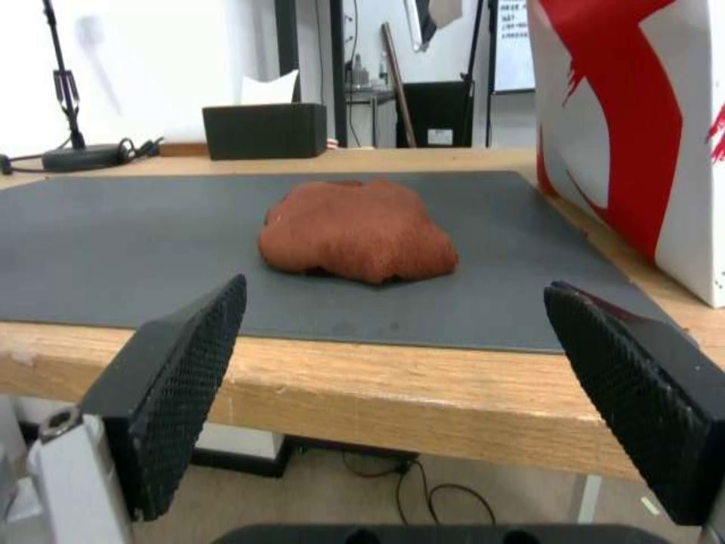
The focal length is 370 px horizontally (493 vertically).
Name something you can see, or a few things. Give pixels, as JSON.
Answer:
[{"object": "black tissue box", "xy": [263, 131]}, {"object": "towel", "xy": [359, 231]}]

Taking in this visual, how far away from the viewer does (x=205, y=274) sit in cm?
35.9

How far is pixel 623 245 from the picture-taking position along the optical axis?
0.37 metres

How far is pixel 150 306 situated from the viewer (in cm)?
31.8
